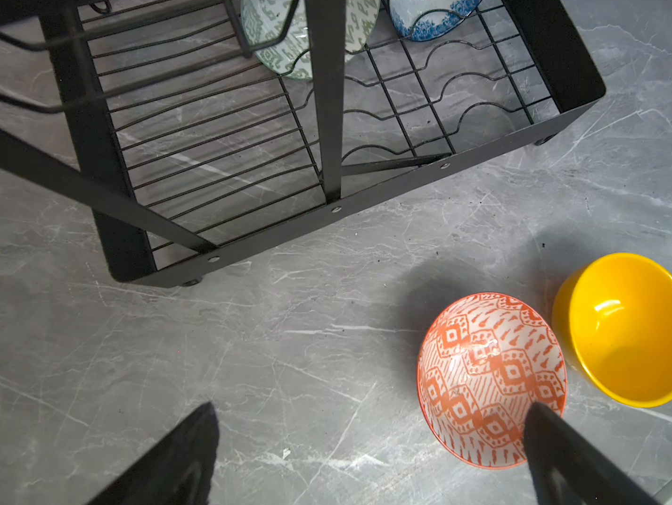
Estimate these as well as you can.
Input: If someone blew on the orange bowl near x=493, y=367 from the side facing away from the middle of the photo, which way would it drift in the image, right or left?
Output: left
Input: For someone facing the lens head-on, which arm, left or right, would have to reach across their body to touch the dish rack near x=229, y=156?
Output: left
Input: Which edge of the photo, right or left, is the yellow bowl near x=625, y=325 nearer to?
Output: right
